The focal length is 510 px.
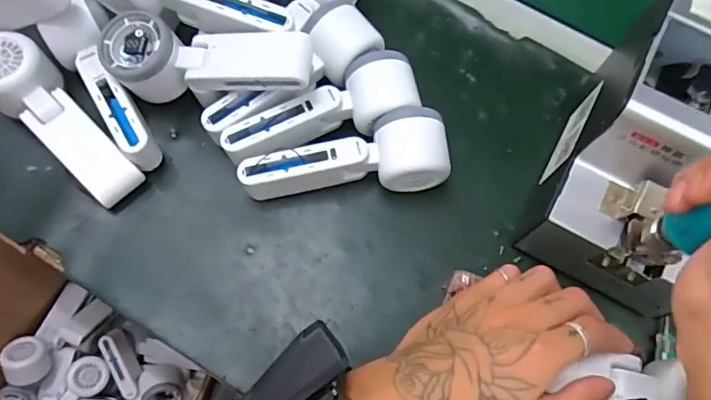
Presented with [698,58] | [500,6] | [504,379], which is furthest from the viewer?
[500,6]

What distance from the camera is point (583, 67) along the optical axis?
0.474 metres

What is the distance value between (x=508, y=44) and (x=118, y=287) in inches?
15.96

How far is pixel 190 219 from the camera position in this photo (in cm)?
42.9

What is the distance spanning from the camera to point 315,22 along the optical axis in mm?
434

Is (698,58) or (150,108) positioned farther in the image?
(150,108)

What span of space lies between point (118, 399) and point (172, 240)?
51.3 cm

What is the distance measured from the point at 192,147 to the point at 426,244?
0.220 meters

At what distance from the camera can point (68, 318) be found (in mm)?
806

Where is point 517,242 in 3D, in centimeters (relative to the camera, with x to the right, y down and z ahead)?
(13.6, 3.6, 42.1)

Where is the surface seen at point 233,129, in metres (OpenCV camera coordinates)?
(-0.099, -0.057, 0.413)

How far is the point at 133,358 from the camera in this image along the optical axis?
77.9cm

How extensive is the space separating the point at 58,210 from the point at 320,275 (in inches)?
8.72

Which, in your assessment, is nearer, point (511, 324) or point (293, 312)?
point (511, 324)

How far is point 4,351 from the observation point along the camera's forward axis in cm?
72.4

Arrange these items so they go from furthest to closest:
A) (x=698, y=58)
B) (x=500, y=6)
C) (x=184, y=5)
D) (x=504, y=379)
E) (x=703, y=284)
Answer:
(x=500, y=6) → (x=184, y=5) → (x=698, y=58) → (x=504, y=379) → (x=703, y=284)

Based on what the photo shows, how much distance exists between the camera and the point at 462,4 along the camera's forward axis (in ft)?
1.623

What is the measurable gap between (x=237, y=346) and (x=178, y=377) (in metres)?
0.465

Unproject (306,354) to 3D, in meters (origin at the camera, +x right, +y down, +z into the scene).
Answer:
(-0.028, 0.089, 0.291)

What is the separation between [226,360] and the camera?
1.284 feet

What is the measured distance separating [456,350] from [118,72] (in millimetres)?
326

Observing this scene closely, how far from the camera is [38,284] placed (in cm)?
75.4

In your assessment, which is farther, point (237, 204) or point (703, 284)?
point (237, 204)
